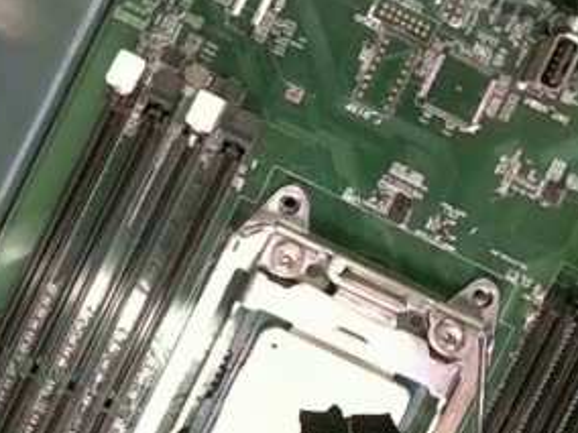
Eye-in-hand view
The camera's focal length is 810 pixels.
<question>depth of the glossy green circuit board at [465, 82]
[a] 76 mm [b] 205 mm [c] 125 mm</question>
<answer>b</answer>
<question>what is distance of pixel [180, 218] to the camera
[a] 205 mm [b] 410 mm</question>
<answer>a</answer>
<question>what depth is pixel [489, 179] at
[a] 413 mm [b] 209 mm</question>
<answer>b</answer>
<question>Estimate the distance between the camera and pixel [463, 293].
[a] 342 mm [b] 81 mm [c] 212 mm [d] 131 mm</question>
<answer>c</answer>
<question>I want to know how far pixel [473, 210] is from the camera.
[a] 210 mm [b] 362 mm</question>
<answer>a</answer>
<question>Tell me the distance from the viewpoint to pixel [131, 249].
[a] 205 mm [b] 112 mm</question>
<answer>a</answer>
